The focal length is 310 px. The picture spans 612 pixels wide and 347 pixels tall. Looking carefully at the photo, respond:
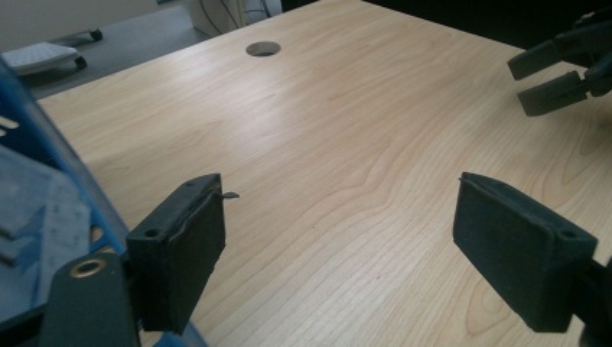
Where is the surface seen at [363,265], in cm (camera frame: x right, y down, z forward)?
(3.9, 6.3, 21.2)

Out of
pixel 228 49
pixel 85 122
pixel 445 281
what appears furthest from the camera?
pixel 228 49

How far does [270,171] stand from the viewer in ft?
0.901

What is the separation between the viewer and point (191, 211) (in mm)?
77

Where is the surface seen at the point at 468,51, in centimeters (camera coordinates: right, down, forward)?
(22.4, -16.7, 42.6)

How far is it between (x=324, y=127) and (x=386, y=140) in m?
0.062

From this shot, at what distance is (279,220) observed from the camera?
23.8cm

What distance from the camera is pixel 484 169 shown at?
0.890 feet

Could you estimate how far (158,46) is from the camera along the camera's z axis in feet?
5.883

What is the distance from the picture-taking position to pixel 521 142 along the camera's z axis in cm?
29.6

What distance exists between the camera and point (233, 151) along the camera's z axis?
0.294 m

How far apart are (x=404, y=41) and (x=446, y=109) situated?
168 millimetres

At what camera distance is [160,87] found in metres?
0.375

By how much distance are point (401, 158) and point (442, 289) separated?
122 mm

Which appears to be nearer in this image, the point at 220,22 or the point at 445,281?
the point at 445,281

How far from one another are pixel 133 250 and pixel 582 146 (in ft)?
1.221

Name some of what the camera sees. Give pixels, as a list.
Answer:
- box wall [45, 145]

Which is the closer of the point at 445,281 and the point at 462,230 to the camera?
the point at 462,230
